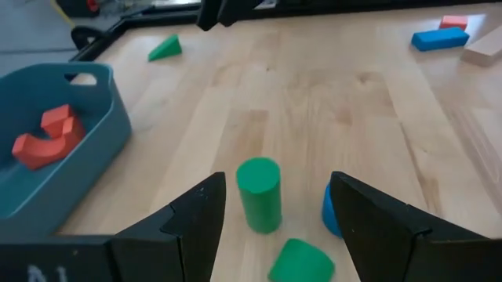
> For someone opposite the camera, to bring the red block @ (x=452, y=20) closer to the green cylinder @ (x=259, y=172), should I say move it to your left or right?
right
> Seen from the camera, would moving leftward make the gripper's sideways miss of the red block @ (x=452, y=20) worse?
yes
